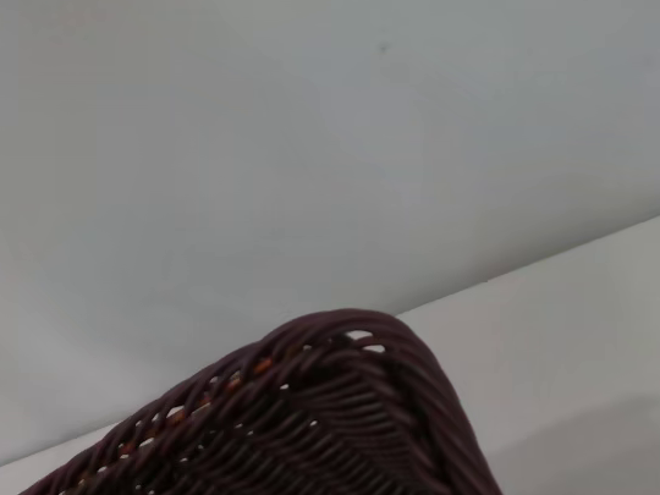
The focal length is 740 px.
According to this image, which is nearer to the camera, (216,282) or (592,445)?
(592,445)

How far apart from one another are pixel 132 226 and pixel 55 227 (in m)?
0.05

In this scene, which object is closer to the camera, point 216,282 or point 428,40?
point 428,40

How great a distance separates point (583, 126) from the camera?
37.7cm

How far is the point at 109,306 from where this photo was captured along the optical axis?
1.639 ft

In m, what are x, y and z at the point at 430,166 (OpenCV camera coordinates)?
(0.055, -0.044, 0.401)

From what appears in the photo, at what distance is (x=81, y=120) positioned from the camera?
0.39 m

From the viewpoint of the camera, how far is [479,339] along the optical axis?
1.426 feet

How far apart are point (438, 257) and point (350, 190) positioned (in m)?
0.08

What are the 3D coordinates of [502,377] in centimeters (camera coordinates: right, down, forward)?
(9.5, 7.1, 40.5)

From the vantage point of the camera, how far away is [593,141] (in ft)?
1.26

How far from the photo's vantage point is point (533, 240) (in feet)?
1.44

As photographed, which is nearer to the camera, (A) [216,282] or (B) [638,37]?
(B) [638,37]

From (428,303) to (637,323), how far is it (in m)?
0.14

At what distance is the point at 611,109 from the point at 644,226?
0.255ft

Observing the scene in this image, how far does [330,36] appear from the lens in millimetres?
351

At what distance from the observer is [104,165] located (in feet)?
1.35

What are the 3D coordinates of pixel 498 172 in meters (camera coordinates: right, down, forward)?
(0.091, -0.040, 0.402)

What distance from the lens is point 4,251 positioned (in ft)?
1.53

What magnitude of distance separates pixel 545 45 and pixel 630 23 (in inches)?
1.45

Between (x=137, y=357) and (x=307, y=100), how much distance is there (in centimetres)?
26.0
